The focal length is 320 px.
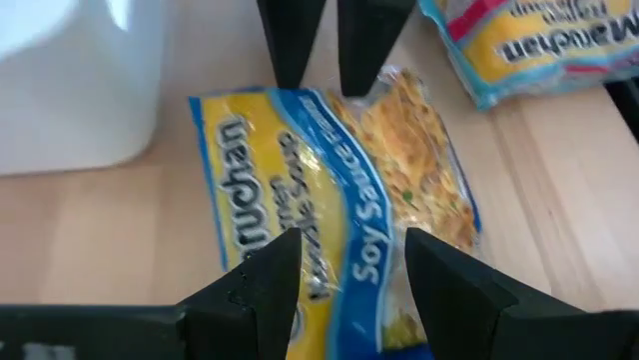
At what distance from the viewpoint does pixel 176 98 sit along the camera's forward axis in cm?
18.7

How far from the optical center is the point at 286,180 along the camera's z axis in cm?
12.7

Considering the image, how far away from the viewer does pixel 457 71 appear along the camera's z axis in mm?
205

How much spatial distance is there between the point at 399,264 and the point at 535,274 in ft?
0.30

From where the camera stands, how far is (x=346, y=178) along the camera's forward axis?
12.4 centimetres

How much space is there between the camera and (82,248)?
149mm

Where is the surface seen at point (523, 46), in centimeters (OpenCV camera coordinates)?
(11.4, -7.7, 18.0)

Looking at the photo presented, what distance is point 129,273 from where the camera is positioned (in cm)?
14.6

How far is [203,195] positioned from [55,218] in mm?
70

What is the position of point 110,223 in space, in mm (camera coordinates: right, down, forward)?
(-103, 19, 155)

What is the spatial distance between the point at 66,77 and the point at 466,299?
0.14 meters

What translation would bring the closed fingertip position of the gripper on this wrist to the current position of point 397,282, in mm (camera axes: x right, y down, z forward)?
(17, 16, 5)

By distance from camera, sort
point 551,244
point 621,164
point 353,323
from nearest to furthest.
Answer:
point 353,323 < point 551,244 < point 621,164

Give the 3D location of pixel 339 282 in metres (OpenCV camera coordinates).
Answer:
(0.006, 0.034, 0.112)

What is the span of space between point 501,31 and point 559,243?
0.12 meters

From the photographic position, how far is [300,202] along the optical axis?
0.12 meters

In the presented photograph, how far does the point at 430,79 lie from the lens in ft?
0.68

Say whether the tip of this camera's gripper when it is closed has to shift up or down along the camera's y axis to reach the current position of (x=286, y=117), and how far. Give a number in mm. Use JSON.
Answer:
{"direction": "up", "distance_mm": 47}

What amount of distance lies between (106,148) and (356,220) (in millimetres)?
127

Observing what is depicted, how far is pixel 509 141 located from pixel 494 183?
3.2 cm

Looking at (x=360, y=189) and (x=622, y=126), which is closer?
(x=360, y=189)

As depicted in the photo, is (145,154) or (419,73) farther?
(419,73)

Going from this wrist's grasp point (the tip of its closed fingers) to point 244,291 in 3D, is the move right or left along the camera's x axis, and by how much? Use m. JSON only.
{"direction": "left", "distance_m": 0.026}

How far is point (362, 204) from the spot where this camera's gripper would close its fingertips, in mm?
16

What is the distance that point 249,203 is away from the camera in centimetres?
12.4

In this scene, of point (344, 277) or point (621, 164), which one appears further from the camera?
point (621, 164)

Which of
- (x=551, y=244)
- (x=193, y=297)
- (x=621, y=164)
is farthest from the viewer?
(x=621, y=164)
